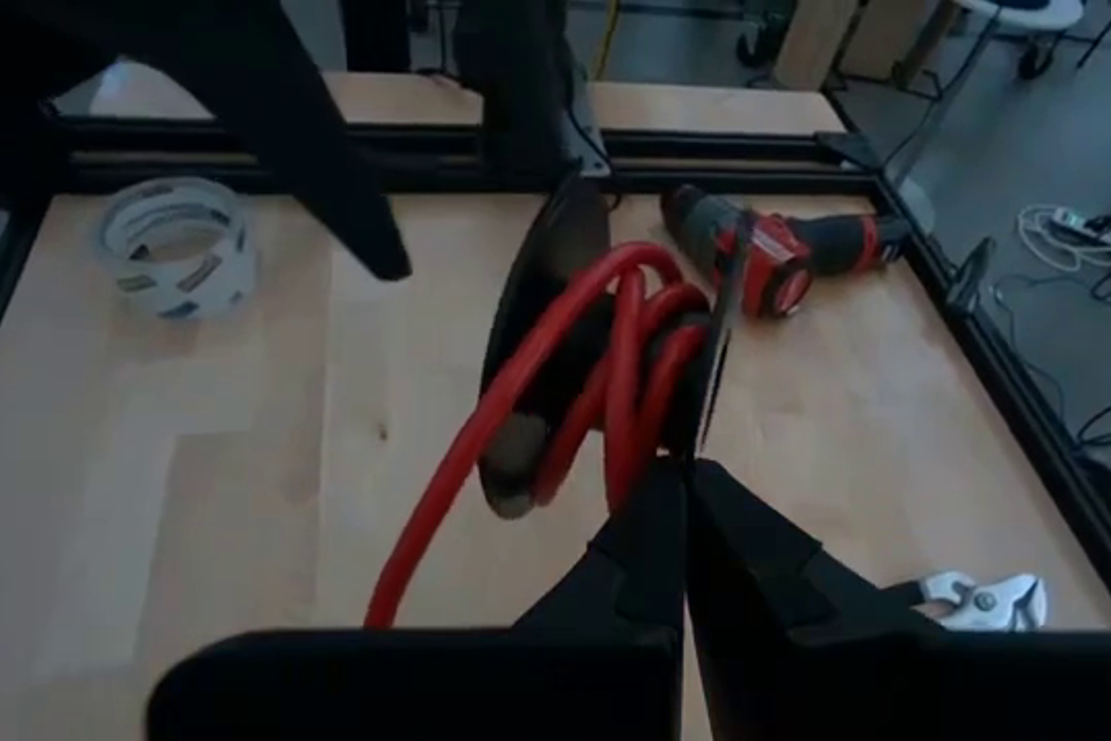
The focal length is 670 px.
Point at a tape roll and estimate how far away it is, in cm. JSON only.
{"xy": [168, 287], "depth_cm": 44.4}
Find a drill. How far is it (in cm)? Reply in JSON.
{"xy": [839, 244], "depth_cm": 57.2}
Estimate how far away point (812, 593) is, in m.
0.063
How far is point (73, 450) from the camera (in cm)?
40.0
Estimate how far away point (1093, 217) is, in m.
2.161
